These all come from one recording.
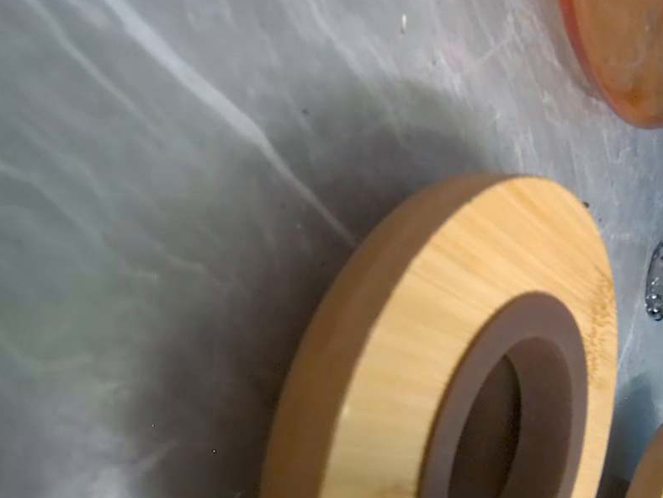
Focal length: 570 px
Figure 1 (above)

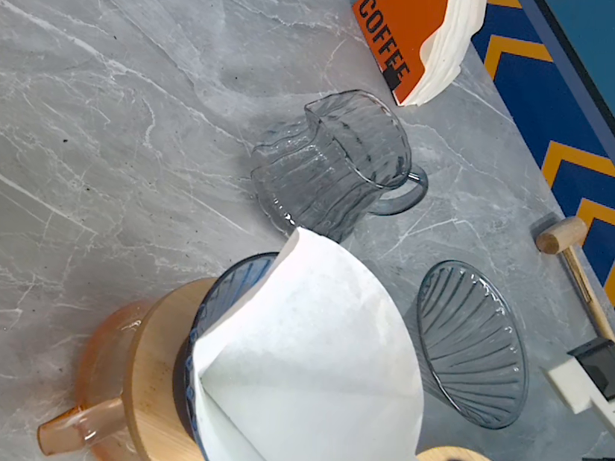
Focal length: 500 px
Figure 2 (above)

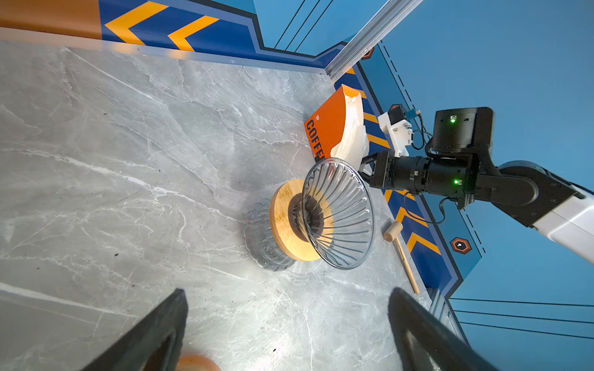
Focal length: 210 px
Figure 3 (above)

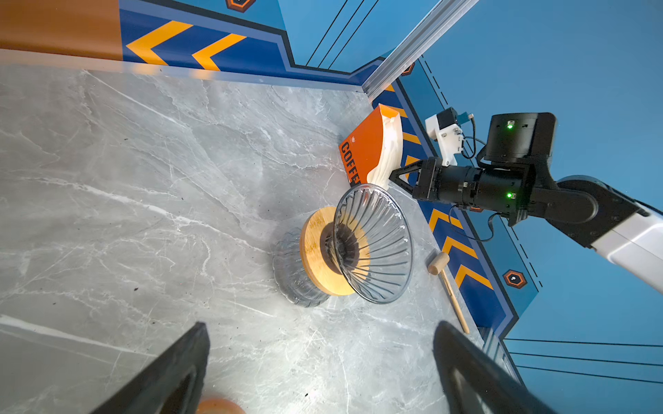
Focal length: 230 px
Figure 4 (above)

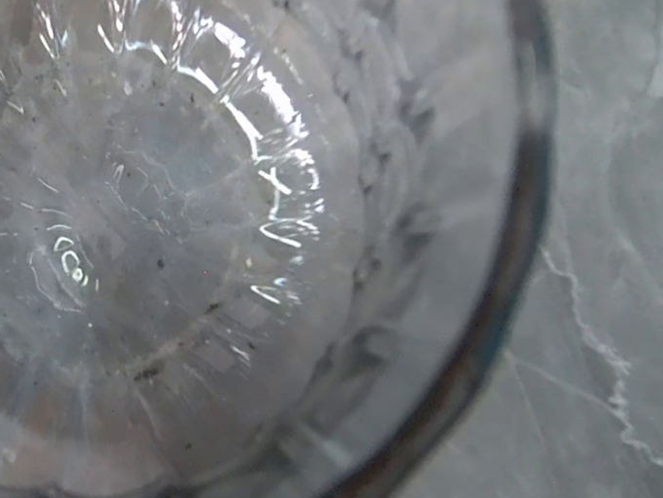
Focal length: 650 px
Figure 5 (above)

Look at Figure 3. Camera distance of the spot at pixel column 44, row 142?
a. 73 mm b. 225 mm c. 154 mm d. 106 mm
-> b. 225 mm
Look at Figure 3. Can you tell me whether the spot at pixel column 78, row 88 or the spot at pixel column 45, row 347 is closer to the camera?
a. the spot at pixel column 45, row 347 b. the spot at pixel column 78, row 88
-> a. the spot at pixel column 45, row 347
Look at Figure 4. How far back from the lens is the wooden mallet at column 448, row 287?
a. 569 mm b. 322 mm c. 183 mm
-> a. 569 mm
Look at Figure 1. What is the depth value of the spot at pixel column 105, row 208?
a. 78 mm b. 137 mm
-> a. 78 mm
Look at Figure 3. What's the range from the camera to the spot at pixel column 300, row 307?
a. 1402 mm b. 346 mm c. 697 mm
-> b. 346 mm
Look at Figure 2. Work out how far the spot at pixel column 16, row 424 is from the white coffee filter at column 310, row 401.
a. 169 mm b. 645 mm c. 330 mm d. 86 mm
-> a. 169 mm
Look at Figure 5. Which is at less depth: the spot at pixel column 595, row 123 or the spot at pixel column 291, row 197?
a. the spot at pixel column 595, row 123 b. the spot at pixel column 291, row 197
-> b. the spot at pixel column 291, row 197
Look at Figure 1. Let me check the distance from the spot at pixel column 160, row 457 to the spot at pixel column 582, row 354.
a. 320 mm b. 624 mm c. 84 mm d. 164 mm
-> c. 84 mm
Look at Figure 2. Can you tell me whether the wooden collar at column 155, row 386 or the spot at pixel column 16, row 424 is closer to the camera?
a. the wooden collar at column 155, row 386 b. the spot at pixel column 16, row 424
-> a. the wooden collar at column 155, row 386
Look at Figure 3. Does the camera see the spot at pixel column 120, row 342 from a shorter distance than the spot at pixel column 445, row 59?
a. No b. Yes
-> b. Yes
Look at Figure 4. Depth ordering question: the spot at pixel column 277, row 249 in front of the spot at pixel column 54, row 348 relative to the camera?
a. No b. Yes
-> a. No
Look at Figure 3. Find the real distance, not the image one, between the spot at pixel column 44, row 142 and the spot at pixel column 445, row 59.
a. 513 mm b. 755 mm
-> b. 755 mm
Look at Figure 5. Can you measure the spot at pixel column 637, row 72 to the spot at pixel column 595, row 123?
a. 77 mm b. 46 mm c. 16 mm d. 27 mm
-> c. 16 mm
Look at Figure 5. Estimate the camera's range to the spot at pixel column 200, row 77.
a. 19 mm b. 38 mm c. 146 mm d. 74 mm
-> c. 146 mm
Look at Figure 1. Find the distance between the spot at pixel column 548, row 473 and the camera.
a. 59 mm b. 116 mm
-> b. 116 mm
